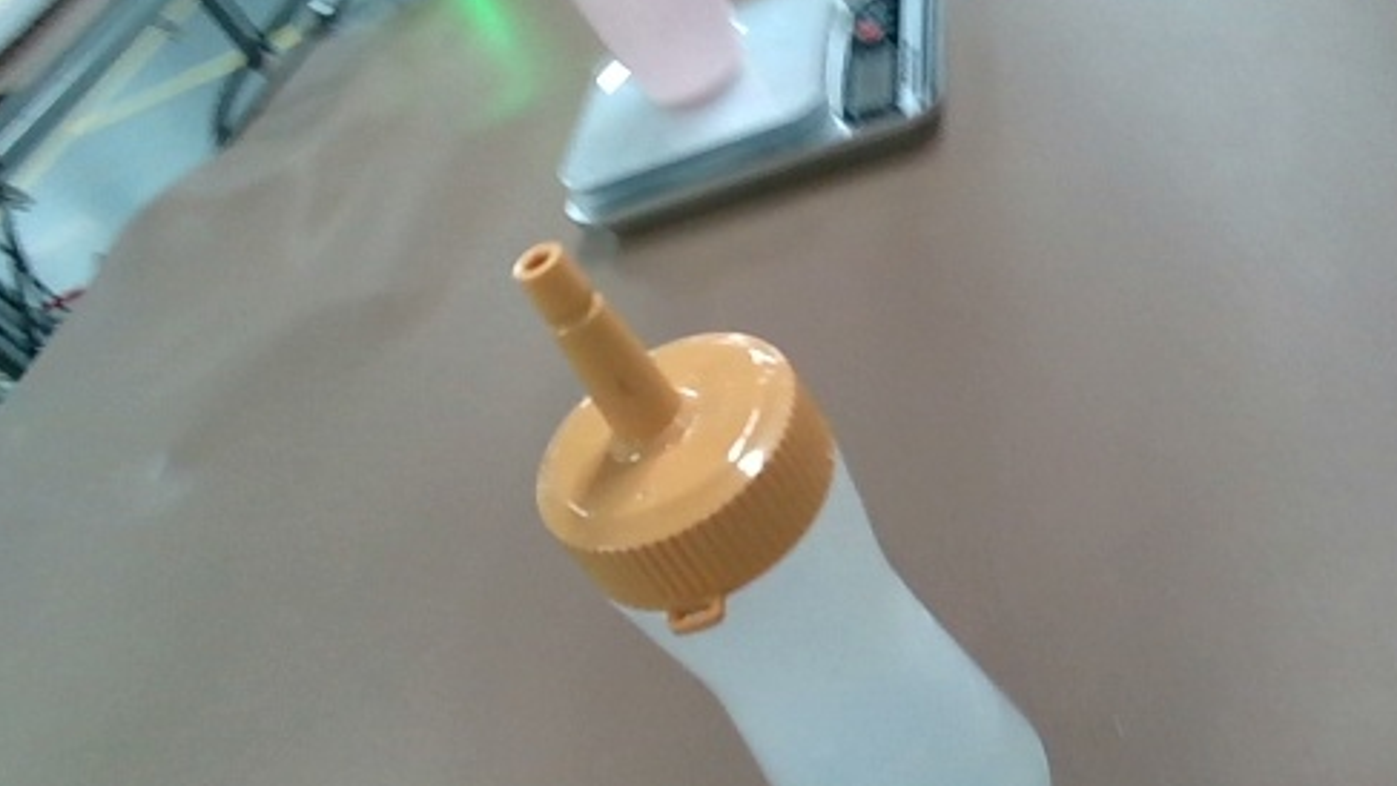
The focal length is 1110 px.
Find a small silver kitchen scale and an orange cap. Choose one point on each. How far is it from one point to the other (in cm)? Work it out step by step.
Small silver kitchen scale: pixel (839, 78), depth: about 54.6 cm
Orange cap: pixel (687, 471), depth: about 18.4 cm
Offset across the image: about 20.8 cm
Depth offset = 54.6 - 18.4 = 36.2 cm
Distance = sqrt(offset across the image^2 + depth offset^2) = sqrt(20.8^2 + 36.2^2) = 41.8 cm
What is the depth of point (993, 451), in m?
0.385
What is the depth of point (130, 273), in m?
0.828
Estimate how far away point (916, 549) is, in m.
0.370
